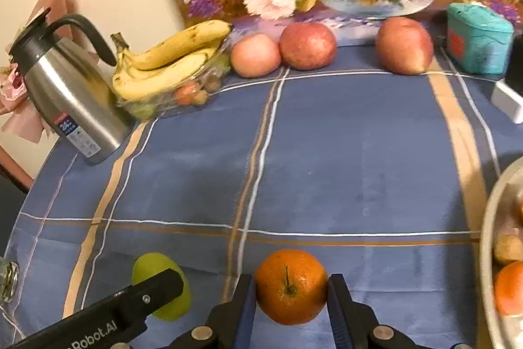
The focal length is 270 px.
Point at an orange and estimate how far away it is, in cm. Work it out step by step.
Location: (290, 280)
Edge pixels: (291, 249), (291, 325)
Apparent span = 325 - 249 = 76 px
Physical span ≈ 3.6 cm
Distance from the camera = focal length × physical span / apparent span = 270 × 3.6 / 76 = 12.8 cm
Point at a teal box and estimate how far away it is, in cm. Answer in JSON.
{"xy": [479, 35], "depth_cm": 22.2}
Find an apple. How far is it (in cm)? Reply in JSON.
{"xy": [150, 264], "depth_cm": 16.8}
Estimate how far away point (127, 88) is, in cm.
33.5
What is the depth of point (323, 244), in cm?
21.7
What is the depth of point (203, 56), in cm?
32.7
